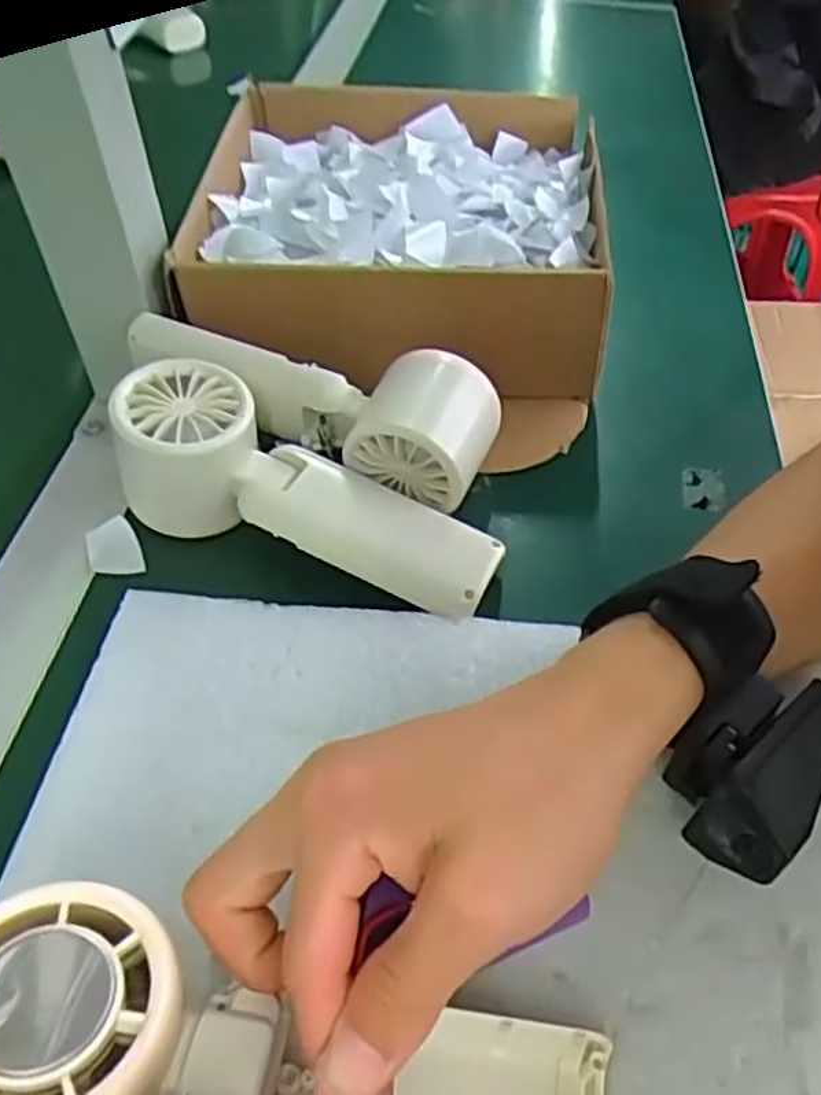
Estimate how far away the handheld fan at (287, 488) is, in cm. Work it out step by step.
Edge pixels: (112, 390), (467, 617)
Real size ≈ 17.4 cm
Size in the image = sqrt((467 - 112)^2 + (617 - 390)^2) = 421 px
Focal length ≈ 850 px
Distance = focal length * real size / size in the image = 850 * 17.4 / 421 = 35.1 cm
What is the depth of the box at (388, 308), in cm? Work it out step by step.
Edge pixels: (166, 277), (613, 277)
Real size ≈ 25.3 cm
Size in the image = 613 - 166 = 447 px
Distance = focal length * real size / size in the image = 850 * 25.3 / 447 = 48.1 cm
